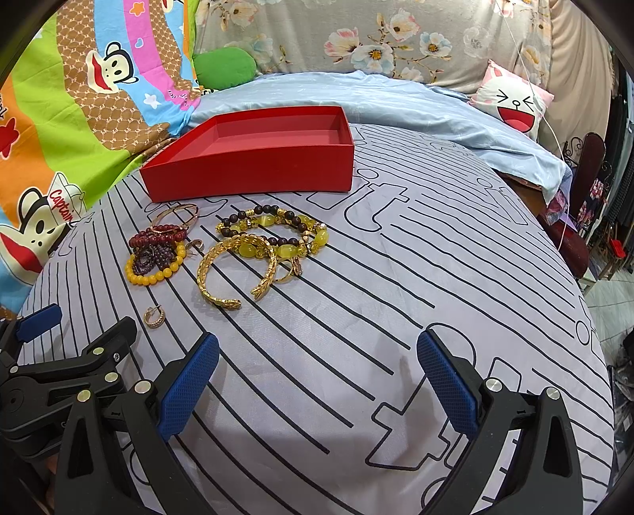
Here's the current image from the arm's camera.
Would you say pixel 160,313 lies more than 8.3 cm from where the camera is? Yes.
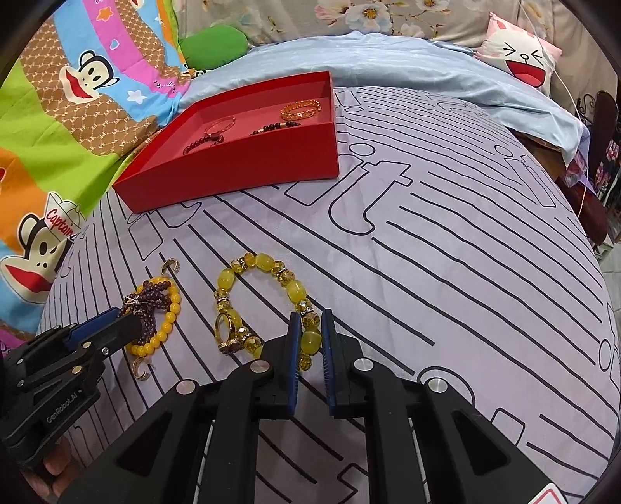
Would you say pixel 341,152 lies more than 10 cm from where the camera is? Yes.
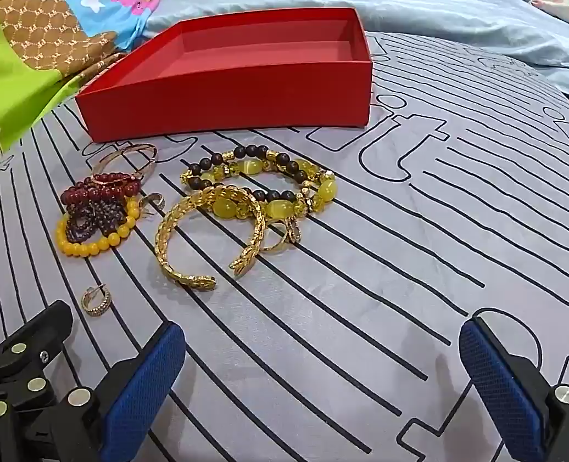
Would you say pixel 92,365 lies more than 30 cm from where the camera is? No.
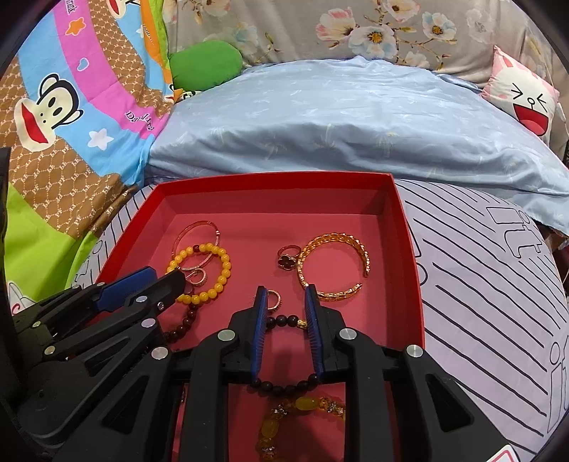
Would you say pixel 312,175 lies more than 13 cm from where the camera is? Yes.
